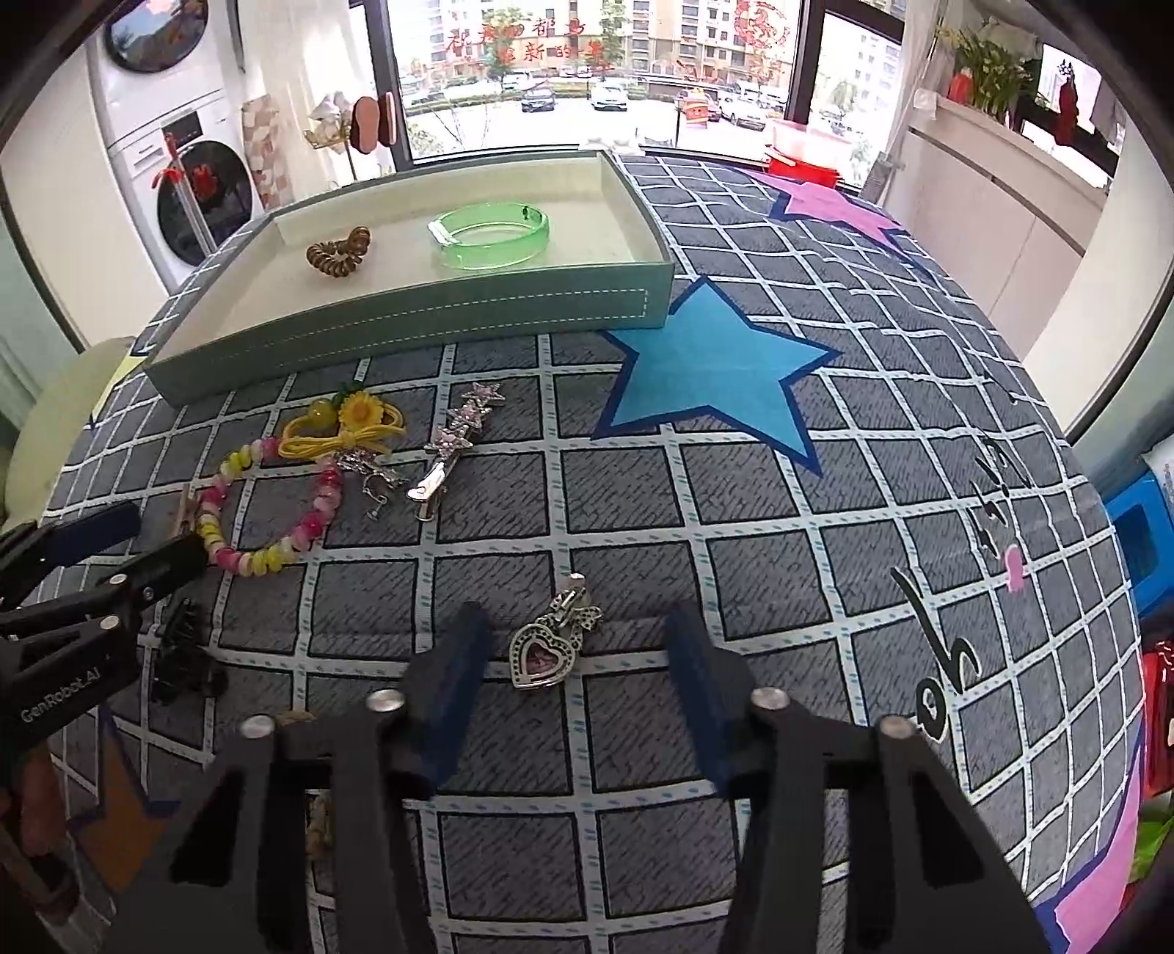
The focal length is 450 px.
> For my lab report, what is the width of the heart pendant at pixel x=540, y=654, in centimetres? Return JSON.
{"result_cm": 1.8}
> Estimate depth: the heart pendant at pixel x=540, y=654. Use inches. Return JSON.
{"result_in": 4.7}
